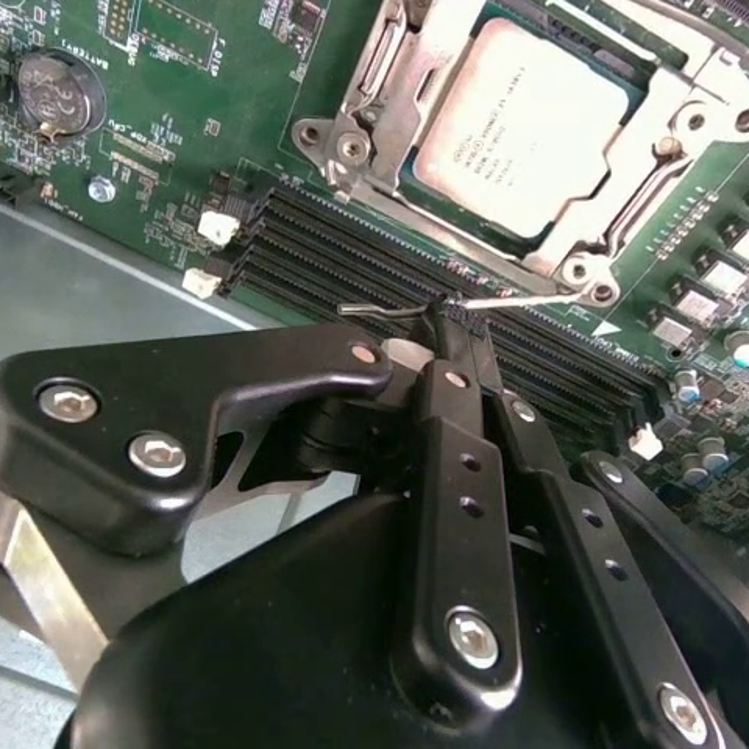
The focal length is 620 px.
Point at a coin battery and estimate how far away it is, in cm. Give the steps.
Location: (55, 94)
Opposite edges: (17, 102), (100, 82)
Span in the image = √((100 - 17)² + (102 - 82)²) = 85 px
Physical span ≈ 2.4 cm
Distance from the camera = focal length × physical span / span in the image = 620 × 2.4 / 85 = 17.5 cm
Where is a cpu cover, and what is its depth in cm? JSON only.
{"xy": [372, 97], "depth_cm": 15.2}
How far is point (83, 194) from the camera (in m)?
0.190
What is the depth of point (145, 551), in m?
0.073
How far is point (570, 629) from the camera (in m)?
0.080
